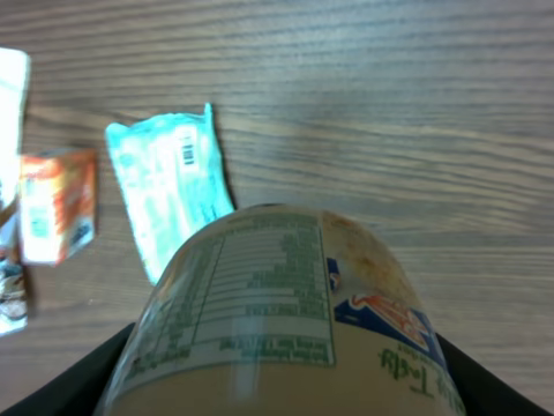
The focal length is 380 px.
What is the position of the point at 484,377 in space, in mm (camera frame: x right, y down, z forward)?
(37, 30, 66)

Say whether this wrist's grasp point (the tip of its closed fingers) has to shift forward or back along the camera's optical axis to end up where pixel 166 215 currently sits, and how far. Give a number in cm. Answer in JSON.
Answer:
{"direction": "forward", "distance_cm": 17.3}

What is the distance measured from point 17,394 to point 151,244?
0.775ft

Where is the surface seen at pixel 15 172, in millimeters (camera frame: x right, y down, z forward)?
(-203, -27, 292)

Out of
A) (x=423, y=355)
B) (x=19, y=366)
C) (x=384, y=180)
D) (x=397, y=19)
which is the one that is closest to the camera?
(x=423, y=355)

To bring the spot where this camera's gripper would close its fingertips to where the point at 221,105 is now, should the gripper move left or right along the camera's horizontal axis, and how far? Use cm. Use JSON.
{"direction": "left", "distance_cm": 4.1}

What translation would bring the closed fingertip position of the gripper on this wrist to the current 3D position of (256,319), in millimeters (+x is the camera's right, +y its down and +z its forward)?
(-5, -16, -31)

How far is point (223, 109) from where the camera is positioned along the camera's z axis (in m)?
0.265

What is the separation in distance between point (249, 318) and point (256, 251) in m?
0.018

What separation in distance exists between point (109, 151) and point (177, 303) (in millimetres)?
243

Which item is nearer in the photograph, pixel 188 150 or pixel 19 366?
pixel 188 150

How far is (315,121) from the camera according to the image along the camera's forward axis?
260 millimetres

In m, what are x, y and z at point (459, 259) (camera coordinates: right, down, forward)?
(0.137, 0.038, 0.277)

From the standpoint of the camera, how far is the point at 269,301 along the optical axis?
0.067 meters

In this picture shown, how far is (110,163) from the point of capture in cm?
28.5

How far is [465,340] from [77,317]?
0.326 meters

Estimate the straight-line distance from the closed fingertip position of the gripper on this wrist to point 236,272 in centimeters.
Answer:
3.1

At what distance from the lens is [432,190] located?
26.5 cm

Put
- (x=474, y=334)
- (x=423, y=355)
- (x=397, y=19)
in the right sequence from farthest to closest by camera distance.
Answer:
1. (x=474, y=334)
2. (x=397, y=19)
3. (x=423, y=355)

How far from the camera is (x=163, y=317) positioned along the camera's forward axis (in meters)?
0.072

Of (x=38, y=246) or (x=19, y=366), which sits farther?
(x=19, y=366)

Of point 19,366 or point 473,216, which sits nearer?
point 473,216

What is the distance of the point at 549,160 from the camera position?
0.823 ft

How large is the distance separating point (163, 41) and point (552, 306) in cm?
34.5

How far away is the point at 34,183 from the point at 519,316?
1.175ft

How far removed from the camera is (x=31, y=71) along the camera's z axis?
0.271 metres

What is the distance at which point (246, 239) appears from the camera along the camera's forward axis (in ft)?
0.274
